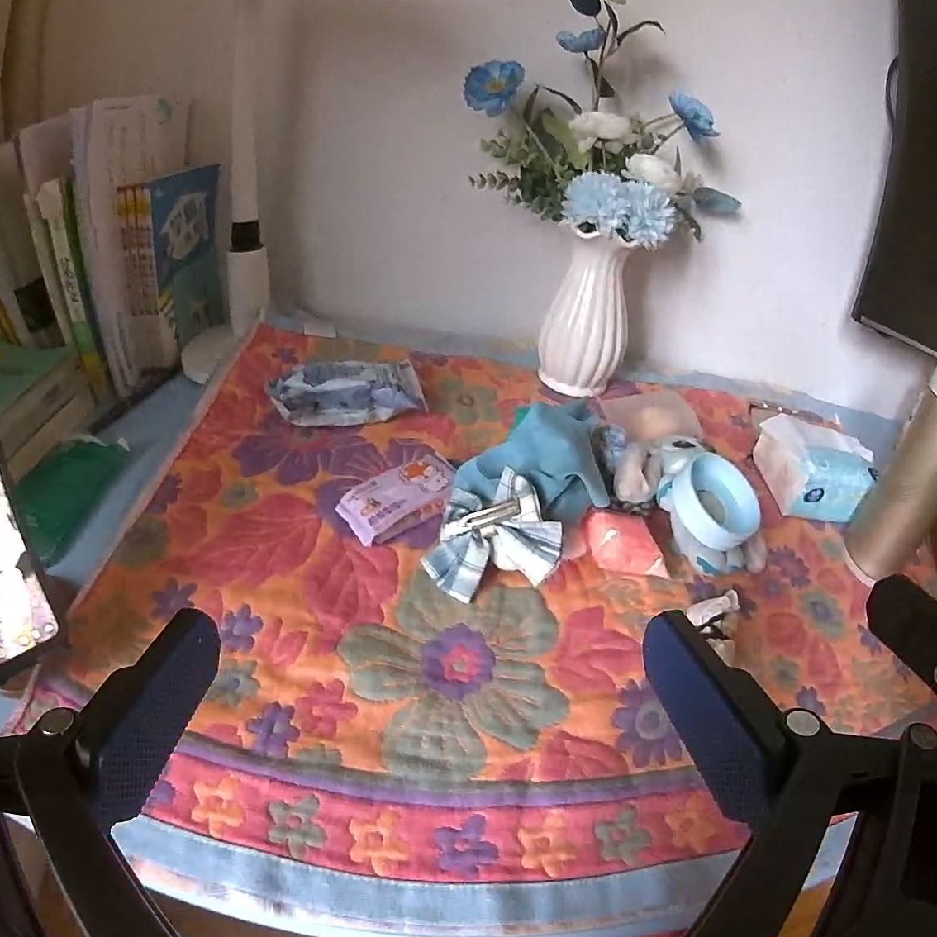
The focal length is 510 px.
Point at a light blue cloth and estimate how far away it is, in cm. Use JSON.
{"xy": [549, 449], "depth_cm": 28.1}
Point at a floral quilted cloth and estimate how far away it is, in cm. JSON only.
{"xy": [380, 725], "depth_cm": 22.3}
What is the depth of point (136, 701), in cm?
7.0
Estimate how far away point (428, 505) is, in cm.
33.2
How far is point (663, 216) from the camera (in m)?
0.373
